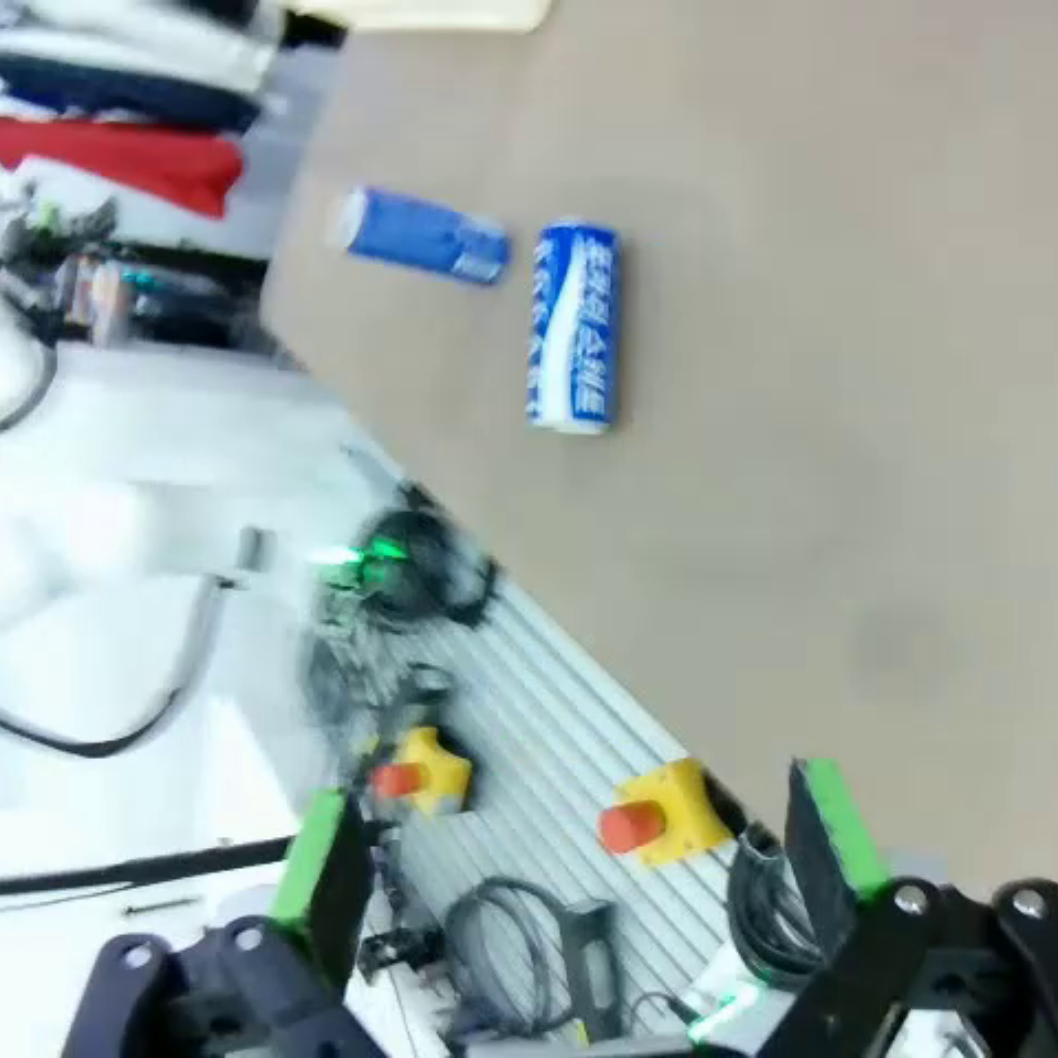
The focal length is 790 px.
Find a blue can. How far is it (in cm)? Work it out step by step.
Position in the image: (574, 362)
Endpoints: (535, 326), (616, 328)
Apparent size = √((616 - 535)² + (328 - 326)²) = 81 px
Real size ≈ 5.1 cm
Depth = focal length · real size / apparent size = 790 · 5.1 / 81 = 49.7 cm
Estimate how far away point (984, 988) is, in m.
0.086
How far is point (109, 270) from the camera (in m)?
2.590
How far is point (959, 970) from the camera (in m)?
0.086
